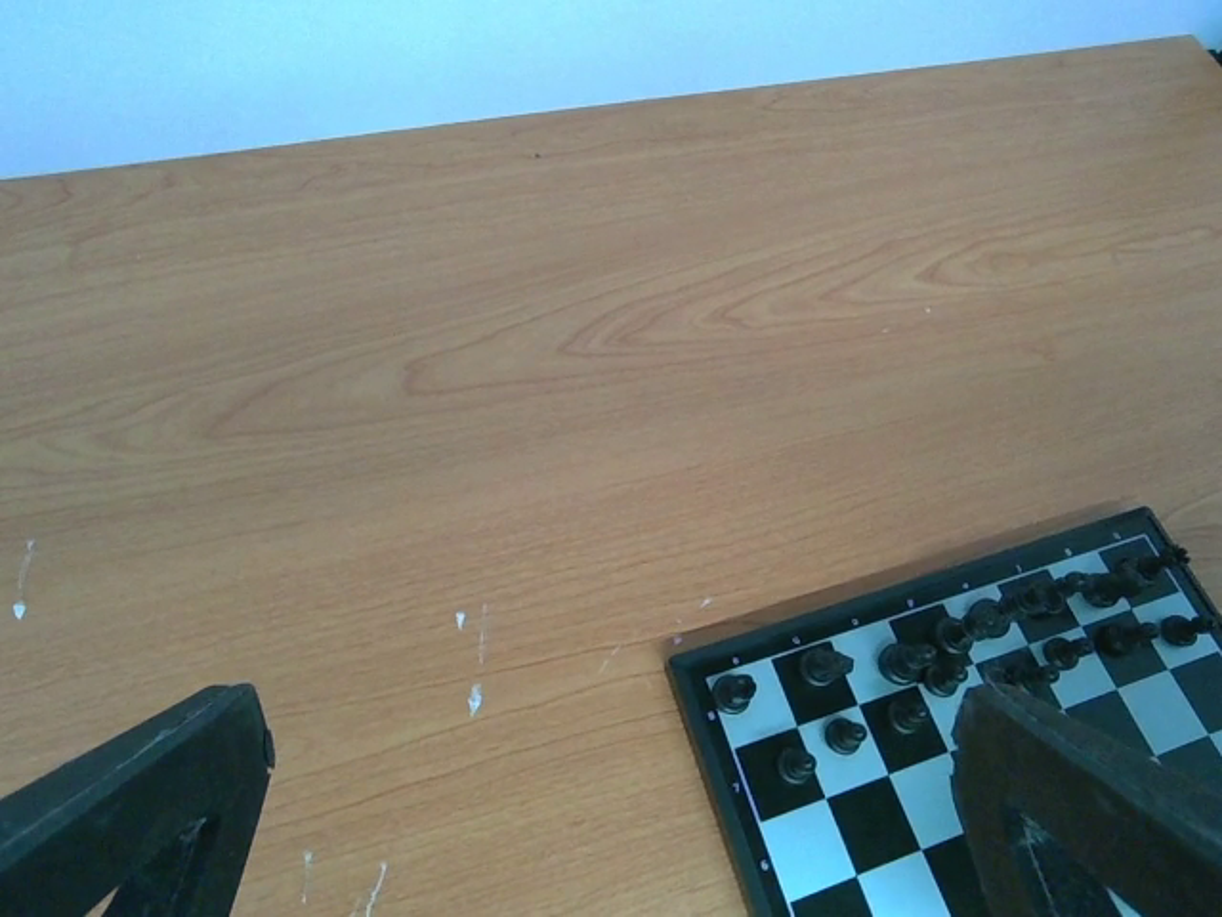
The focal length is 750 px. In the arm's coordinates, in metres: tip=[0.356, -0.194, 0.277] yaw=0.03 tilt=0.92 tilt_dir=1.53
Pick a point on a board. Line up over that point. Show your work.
Board: pixel (860, 839)
Spot straight below the gripper: (553, 814)
Error right in the picture ≈ 0.132 m
Error up in the picture ≈ -0.010 m
Picture right, in the arm's axes = (cos(yaw), sin(yaw)) = (cos(0.03), sin(0.03)) = (1.000, 0.030)
Picture up, in the arm's axes = (-sin(yaw), cos(yaw)) = (-0.030, 1.000)
Move = error right * picture right + error up * picture up = 0.132 * (1.000, 0.030) + (-0.010) * (-0.030, 1.000) = (0.132, -0.006) m
New position = tip + move = (0.356, -0.194) + (0.132, -0.006) = (0.488, -0.200) m
Distance to move = sqrt(0.132^2 + (-0.006)^2) = 0.132 m
Lined up before the move (within 0.02 m)? 0.132 >= 0.02, so no
